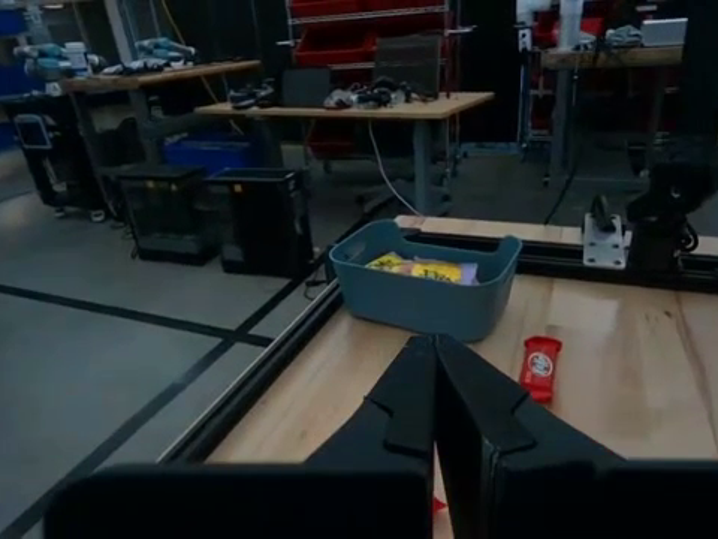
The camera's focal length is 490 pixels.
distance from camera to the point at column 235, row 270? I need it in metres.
2.71 m.
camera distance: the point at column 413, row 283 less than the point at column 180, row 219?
Yep.
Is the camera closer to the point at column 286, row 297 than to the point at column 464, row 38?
Yep.
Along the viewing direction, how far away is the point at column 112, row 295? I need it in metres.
2.57 m.
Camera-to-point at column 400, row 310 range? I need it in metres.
0.54 m.
